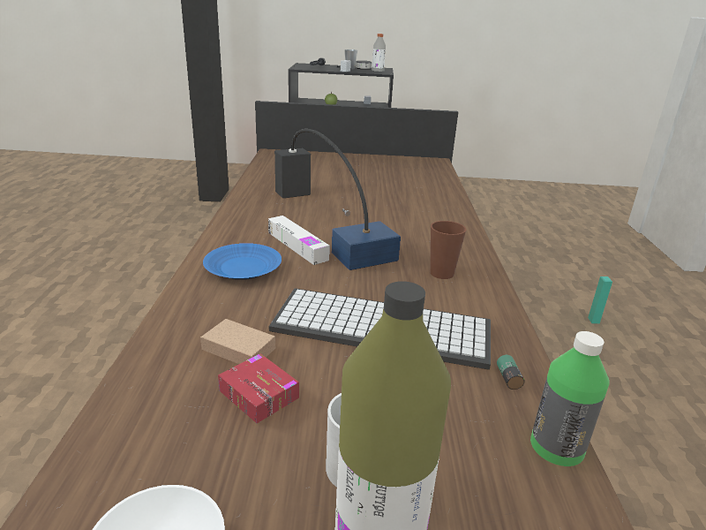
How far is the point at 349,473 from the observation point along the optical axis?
0.44 meters

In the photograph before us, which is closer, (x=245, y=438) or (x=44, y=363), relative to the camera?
(x=245, y=438)

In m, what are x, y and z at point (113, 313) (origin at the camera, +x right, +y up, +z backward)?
(-1.028, -0.206, -2.270)

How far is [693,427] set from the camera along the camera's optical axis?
5.950ft

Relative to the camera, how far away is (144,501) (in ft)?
1.83

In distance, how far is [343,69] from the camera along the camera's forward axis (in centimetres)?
262.4

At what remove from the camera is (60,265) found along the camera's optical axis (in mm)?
2624

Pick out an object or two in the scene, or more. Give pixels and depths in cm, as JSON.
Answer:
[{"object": "bottle", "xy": [392, 420], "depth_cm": 39.3}, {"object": "plate", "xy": [242, 261], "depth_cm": 109.0}, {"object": "cup", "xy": [446, 247], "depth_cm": 102.9}, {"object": "box", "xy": [259, 387], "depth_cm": 71.0}]

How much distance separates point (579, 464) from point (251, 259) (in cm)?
71.0

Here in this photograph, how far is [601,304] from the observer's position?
232.1cm

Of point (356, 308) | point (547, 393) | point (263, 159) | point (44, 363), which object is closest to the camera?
point (547, 393)

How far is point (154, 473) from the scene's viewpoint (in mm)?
613

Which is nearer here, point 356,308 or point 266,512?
point 266,512

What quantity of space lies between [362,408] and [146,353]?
52.3 centimetres

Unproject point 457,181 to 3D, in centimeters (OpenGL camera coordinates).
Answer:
(32.4, 25.8, -164.0)

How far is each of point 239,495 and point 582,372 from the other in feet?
1.35

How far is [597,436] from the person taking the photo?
5.748 ft

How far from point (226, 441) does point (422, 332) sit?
1.243 ft
